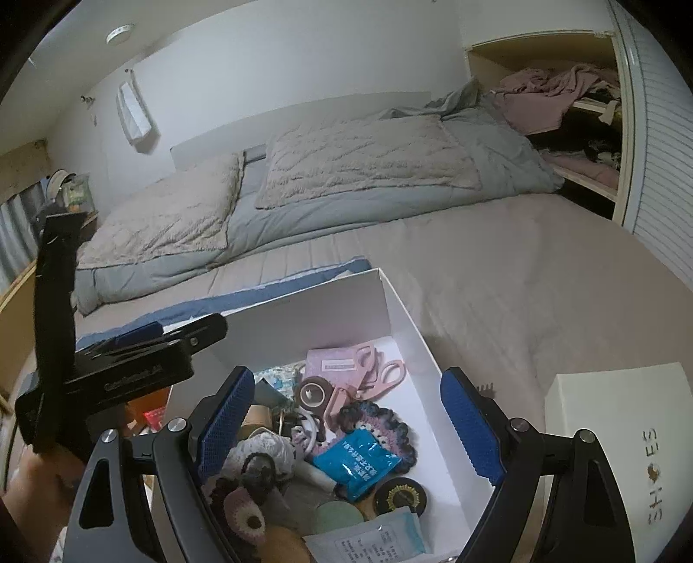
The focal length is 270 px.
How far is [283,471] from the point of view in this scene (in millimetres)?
211

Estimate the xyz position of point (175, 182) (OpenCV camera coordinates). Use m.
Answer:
(-0.671, -0.449, 0.805)

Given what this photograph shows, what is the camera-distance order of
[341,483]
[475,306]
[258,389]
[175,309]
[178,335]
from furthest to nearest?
[175,309] > [475,306] > [258,389] > [341,483] > [178,335]

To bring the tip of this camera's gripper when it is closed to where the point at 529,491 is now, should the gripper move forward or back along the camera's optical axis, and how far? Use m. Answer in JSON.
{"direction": "back", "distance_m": 0.087}

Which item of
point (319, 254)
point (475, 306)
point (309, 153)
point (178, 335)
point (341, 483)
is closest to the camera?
point (178, 335)

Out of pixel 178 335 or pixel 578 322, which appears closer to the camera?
pixel 178 335

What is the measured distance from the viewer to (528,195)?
68.5cm

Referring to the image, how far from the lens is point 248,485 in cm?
18.2

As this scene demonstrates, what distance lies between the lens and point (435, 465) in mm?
226

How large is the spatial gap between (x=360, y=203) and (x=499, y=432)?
70.4 cm

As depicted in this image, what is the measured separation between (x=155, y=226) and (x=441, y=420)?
0.94 m

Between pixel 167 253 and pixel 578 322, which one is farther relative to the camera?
pixel 167 253

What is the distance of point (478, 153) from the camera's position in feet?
2.34

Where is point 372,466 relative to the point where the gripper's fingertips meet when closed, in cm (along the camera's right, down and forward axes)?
(2.2, 12.3, 8.9)

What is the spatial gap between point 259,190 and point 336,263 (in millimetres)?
402

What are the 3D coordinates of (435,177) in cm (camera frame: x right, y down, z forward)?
(25.1, -34.8, 69.1)

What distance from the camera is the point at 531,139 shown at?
2.389 ft

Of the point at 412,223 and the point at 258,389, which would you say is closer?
the point at 258,389

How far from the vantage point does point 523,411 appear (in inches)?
10.08

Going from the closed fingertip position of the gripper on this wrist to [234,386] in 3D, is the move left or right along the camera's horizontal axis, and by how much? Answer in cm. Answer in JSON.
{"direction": "left", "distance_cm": 4.6}

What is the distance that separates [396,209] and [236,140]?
0.73 m

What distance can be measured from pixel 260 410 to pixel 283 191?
2.082 feet

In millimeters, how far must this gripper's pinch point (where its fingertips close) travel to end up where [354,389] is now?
179

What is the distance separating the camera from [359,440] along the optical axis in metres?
0.24

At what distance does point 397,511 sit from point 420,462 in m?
0.07

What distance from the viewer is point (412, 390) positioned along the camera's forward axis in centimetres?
30.4

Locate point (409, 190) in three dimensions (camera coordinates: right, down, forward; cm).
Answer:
(16.9, -30.1, 69.6)
